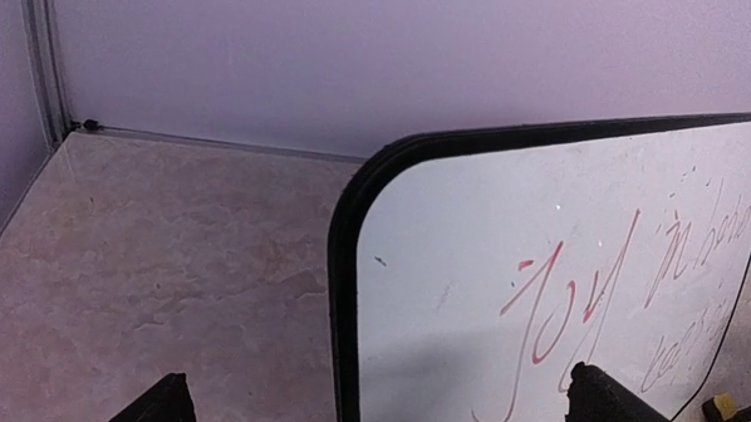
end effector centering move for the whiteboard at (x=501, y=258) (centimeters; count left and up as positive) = (-3.5, 1.3)
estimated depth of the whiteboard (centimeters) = 12.3
